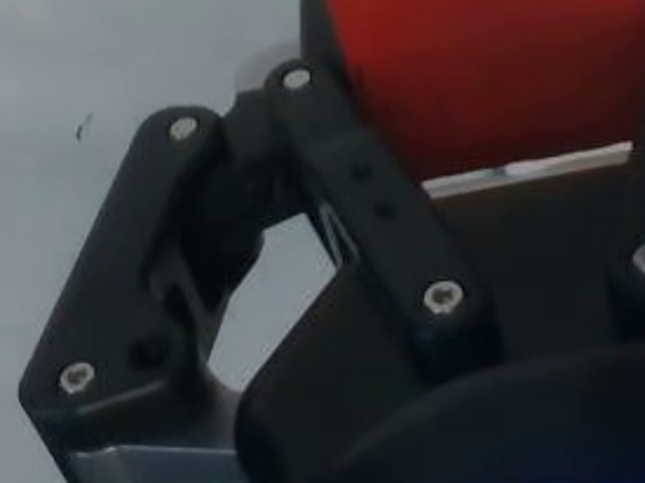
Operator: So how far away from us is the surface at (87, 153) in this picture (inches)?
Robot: 22.0 in
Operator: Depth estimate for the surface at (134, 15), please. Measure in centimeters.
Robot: 50.5 cm
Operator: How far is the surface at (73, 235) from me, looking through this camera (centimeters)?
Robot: 59.3 cm
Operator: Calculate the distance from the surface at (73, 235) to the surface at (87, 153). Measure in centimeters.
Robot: 4.8 cm
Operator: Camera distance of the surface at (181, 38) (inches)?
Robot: 20.1 in
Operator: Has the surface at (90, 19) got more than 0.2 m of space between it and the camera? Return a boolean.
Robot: true
